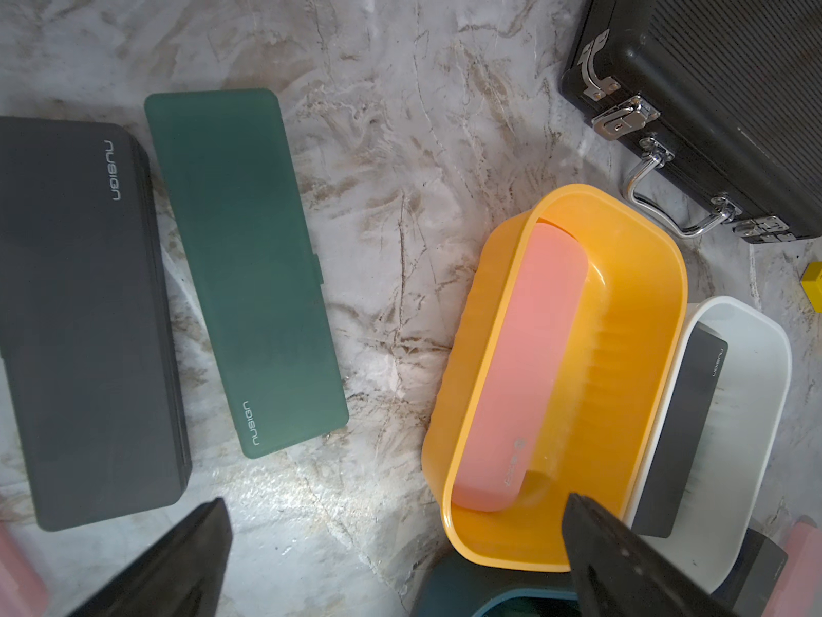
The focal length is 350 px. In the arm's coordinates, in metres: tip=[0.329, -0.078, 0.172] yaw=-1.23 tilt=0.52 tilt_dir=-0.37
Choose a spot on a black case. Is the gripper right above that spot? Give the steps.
Black case: pixel (58, 178)
Spot straight below the gripper: (322, 387)
Error right in the picture ≈ -0.125 m
Error up in the picture ≈ 0.109 m
Picture right, in the arm's axes = (cos(yaw), sin(yaw)) = (cos(-1.23), sin(-1.23)) = (0.334, -0.942)
Picture up, in the arm's axes = (-sin(yaw), cos(yaw)) = (0.942, 0.334)
Move = error right × picture right + error up × picture up = -0.125 × (0.334, -0.942) + 0.109 × (0.942, 0.334) = (0.061, 0.154) m
Goal = tip + move = (0.329, -0.078) + (0.061, 0.154) = (0.390, 0.076) m
Distance to move = √(0.061² + 0.154²) = 0.166 m
Lined up (within 0.02 m)? 0.166 ≥ 0.02, so no
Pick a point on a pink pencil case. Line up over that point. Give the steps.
Pink pencil case: pixel (520, 380)
Spot straight below the gripper: (322, 387)
Error right in the picture ≈ 0.153 m
Error up in the picture ≈ -0.008 m (as if seen from straight overhead; perspective puts the point's pixel above the landing spot)
Picture right, in the arm's axes = (cos(yaw), sin(yaw)) = (cos(-1.23), sin(-1.23)) = (0.334, -0.942)
Picture up, in the arm's axes = (-sin(yaw), cos(yaw)) = (0.942, 0.334)
Move = error right × picture right + error up × picture up = 0.153 × (0.334, -0.942) + (-0.008) × (0.942, 0.334) = (0.044, -0.147) m
Goal = tip + move = (0.329, -0.078) + (0.044, -0.147) = (0.373, -0.225) m
Distance to move = √(0.044² + (-0.147)²) = 0.153 m
Lined up before moving (within 0.02 m)? 0.153 ≥ 0.02, so no
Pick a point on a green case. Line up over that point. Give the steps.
Green case: pixel (219, 133)
Spot straight below the gripper: (322, 387)
Error right in the picture ≈ -0.054 m
Error up in the picture ≈ 0.139 m
Picture right, in the arm's axes = (cos(yaw), sin(yaw)) = (cos(-1.23), sin(-1.23)) = (0.334, -0.942)
Picture up, in the arm's axes = (-sin(yaw), cos(yaw)) = (0.942, 0.334)
Move = error right × picture right + error up × picture up = -0.054 × (0.334, -0.942) + 0.139 × (0.942, 0.334) = (0.113, 0.097) m
Goal = tip + move = (0.329, -0.078) + (0.113, 0.097) = (0.442, 0.019) m
Distance to move = √(0.113² + 0.097²) = 0.149 m
Lined up before moving (within 0.02 m)? 0.149 ≥ 0.02, so no
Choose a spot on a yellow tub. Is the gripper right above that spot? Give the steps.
Yellow tub: pixel (633, 298)
Spot straight below the gripper: (322, 387)
Error right in the picture ≈ 0.261 m
Error up in the picture ≈ 0.052 m
Picture right, in the arm's axes = (cos(yaw), sin(yaw)) = (cos(-1.23), sin(-1.23)) = (0.334, -0.942)
Picture up, in the arm's axes = (-sin(yaw), cos(yaw)) = (0.942, 0.334)
Move = error right × picture right + error up × picture up = 0.261 × (0.334, -0.942) + 0.052 × (0.942, 0.334) = (0.136, -0.228) m
Goal = tip + move = (0.329, -0.078) + (0.136, -0.228) = (0.465, -0.306) m
Distance to move = √(0.136² + (-0.228)²) = 0.265 m
Lined up (within 0.02 m)? 0.265 ≥ 0.02, so no
